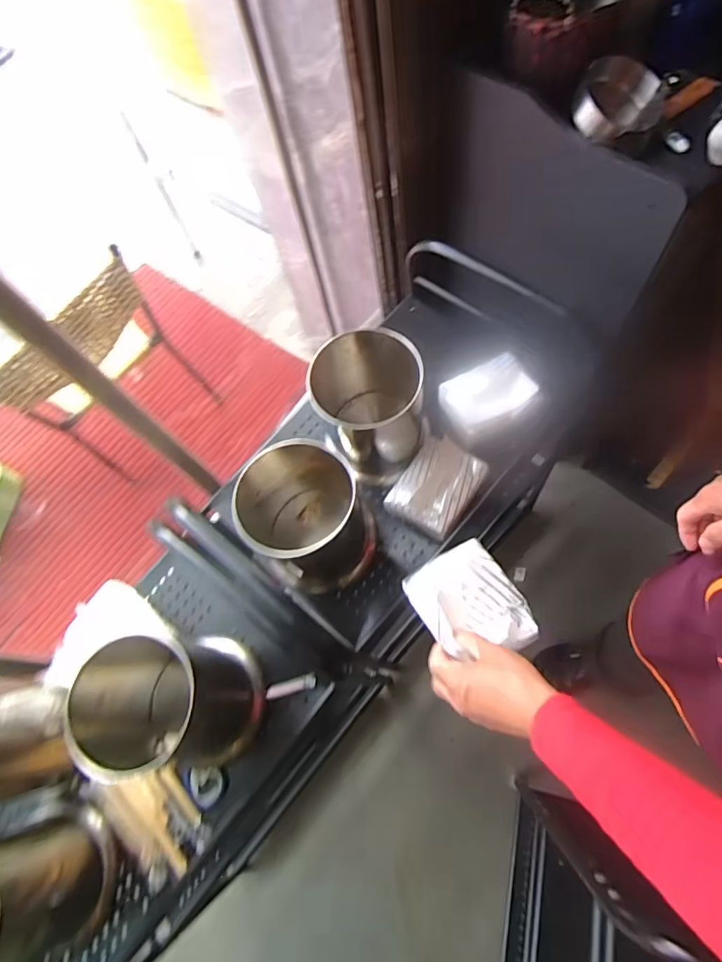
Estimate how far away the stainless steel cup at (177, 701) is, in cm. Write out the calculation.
Opposite edges: (65, 706), (266, 706)
Real size ≈ 22.1 cm
Size in the image = 266 − 65 = 201 px
Focal length ≈ 510 px
Depth = focal length × real size ÷ size in the image = 510 × 22.1 ÷ 201 = 56.1 cm
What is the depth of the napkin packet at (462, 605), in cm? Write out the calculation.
Opposite edges: (450, 550), (518, 651)
Real size ≈ 11.9 cm
Size in the image = √((518 − 450)² + (651 − 550)²) = 122 px
Depth = focal length × real size ÷ size in the image = 510 × 11.9 ÷ 122 = 49.7 cm
